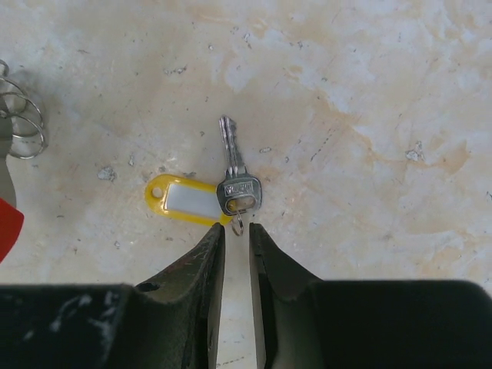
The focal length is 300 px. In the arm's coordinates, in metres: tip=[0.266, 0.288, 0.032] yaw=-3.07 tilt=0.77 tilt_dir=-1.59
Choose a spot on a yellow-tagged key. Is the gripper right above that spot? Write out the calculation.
Yellow-tagged key: pixel (173, 196)
Going straight down, the gripper lands at: (235, 219)
Offset right in the image: about -0.034 m
Offset up in the image: about 0.013 m
Image right, in the arm's axes = (cos(yaw), sin(yaw)) = (cos(-3.07), sin(-3.07)) = (-0.997, -0.072)
Image up, in the arm's axes = (-sin(yaw), cos(yaw)) = (0.072, -0.997)
Move = offset right * image right + offset up * image up = -0.034 * (-0.997, -0.072) + 0.013 * (0.072, -0.997) = (0.035, -0.011) m
Target = tip + move = (0.266, 0.288) + (0.035, -0.011) = (0.301, 0.277) m
Length of the move = sqrt(0.035^2 + (-0.011)^2) = 0.037 m
Lined up (within 0.02 m)? 0.037 >= 0.02, so no
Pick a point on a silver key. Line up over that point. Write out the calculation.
Silver key: pixel (240, 191)
Going straight down, the gripper lands at: (235, 219)
Offset right in the image: about 0.002 m
Offset up in the image: about 0.016 m
Image right, in the arm's axes = (cos(yaw), sin(yaw)) = (cos(-3.07), sin(-3.07)) = (-0.997, -0.072)
Image up, in the arm's axes = (-sin(yaw), cos(yaw)) = (0.072, -0.997)
Move = offset right * image right + offset up * image up = 0.002 * (-0.997, -0.072) + 0.016 * (0.072, -0.997) = (-0.001, -0.016) m
Target = tip + move = (0.266, 0.288) + (-0.001, -0.016) = (0.265, 0.272) m
Length of the move = sqrt((-0.001)^2 + (-0.016)^2) = 0.016 m
Already lined up (within 0.02 m)? 0.016 < 0.02, so yes
